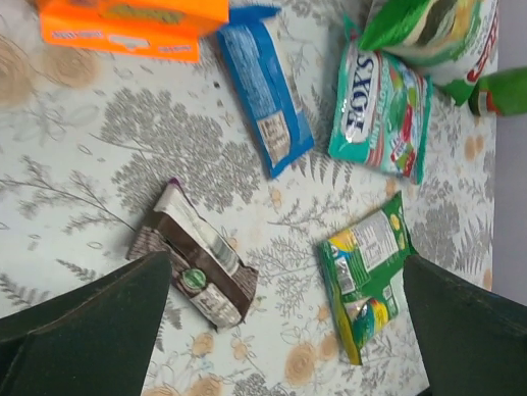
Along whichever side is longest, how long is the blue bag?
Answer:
12.7 cm.
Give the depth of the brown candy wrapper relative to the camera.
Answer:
28.5 cm.
